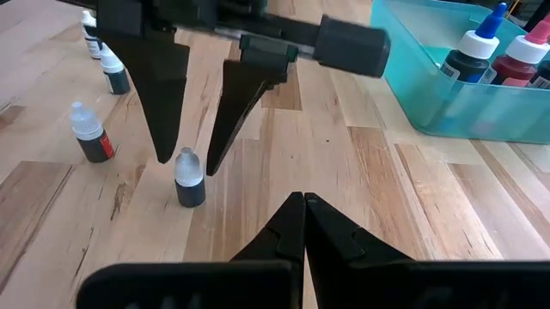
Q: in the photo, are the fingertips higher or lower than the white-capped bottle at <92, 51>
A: Lower.
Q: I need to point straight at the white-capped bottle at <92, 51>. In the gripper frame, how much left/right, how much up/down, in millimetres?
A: Left: 216mm / up: 57mm.
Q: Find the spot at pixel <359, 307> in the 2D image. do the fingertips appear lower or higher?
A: Higher.
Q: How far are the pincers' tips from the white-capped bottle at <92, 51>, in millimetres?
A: ~324mm.
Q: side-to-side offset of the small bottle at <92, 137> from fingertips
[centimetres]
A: Left: 14.2cm.
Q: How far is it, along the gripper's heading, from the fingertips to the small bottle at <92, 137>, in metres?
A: ~0.093m.
